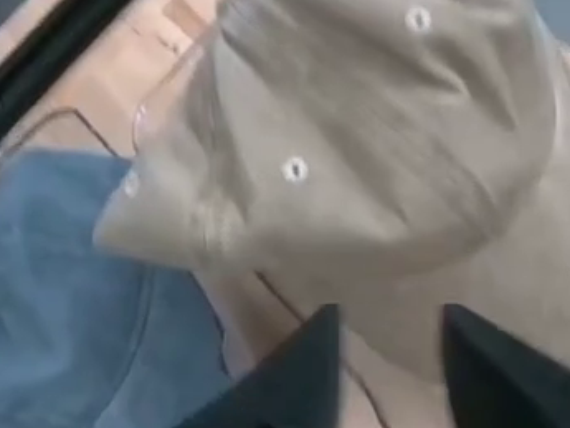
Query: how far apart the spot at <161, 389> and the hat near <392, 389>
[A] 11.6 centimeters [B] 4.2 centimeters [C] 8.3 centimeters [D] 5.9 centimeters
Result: A
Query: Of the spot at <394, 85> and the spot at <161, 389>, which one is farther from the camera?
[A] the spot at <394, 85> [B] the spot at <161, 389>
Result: B
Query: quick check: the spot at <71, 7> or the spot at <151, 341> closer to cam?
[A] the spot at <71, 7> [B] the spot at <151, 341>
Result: B
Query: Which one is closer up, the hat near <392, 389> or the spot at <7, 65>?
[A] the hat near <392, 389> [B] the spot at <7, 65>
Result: A
